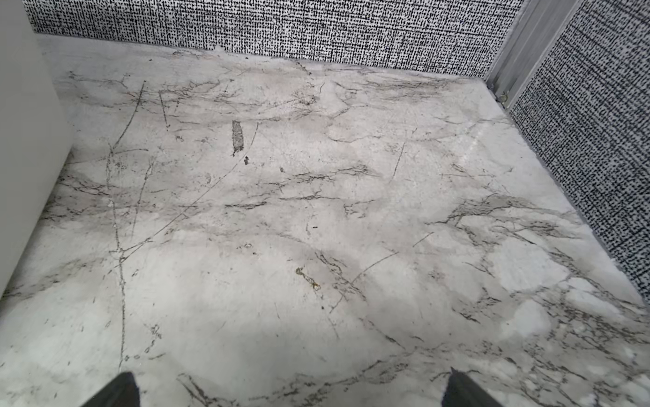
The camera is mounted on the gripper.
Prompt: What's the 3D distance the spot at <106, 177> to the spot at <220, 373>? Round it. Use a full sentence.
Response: From the spot at <106, 177> to the spot at <220, 373> it is 0.16 m.

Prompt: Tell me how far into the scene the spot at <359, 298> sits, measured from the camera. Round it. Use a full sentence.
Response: The picture puts the spot at <359, 298> at a depth of 0.19 m.

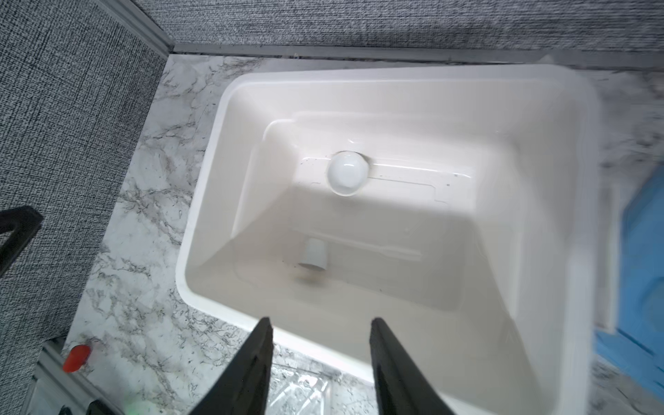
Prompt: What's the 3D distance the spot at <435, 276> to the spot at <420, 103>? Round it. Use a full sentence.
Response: From the spot at <435, 276> to the spot at <420, 103> it is 0.22 m.

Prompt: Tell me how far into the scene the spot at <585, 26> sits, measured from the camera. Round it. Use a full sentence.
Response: The picture puts the spot at <585, 26> at a depth of 0.30 m.

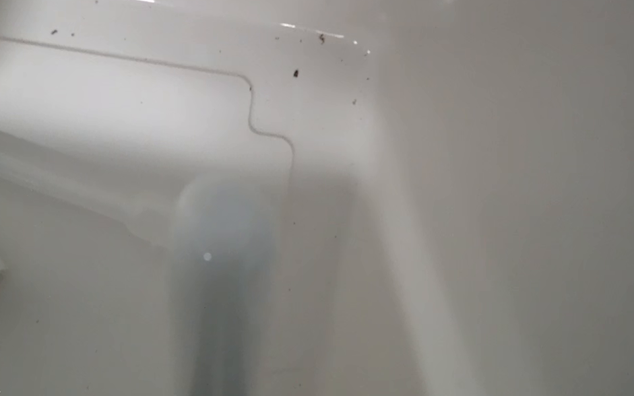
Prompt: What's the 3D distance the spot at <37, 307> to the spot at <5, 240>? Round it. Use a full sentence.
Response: From the spot at <37, 307> to the spot at <5, 240> it is 0.03 m.

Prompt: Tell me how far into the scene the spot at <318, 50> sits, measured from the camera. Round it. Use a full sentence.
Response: The picture puts the spot at <318, 50> at a depth of 0.18 m.

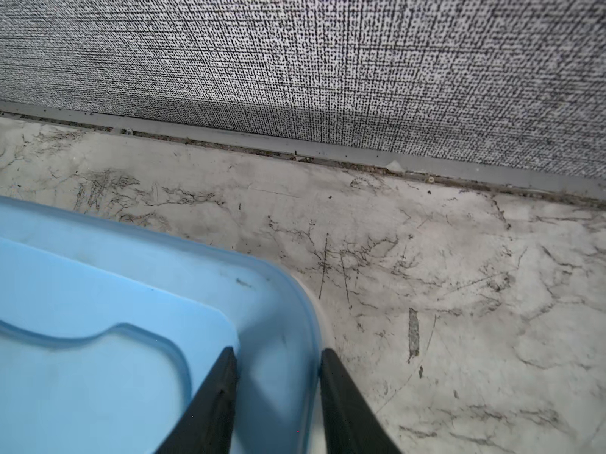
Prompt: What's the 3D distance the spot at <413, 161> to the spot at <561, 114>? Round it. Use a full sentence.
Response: From the spot at <413, 161> to the spot at <561, 114> it is 0.12 m.

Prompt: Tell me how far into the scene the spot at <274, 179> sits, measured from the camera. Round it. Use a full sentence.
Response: The picture puts the spot at <274, 179> at a depth of 0.32 m.

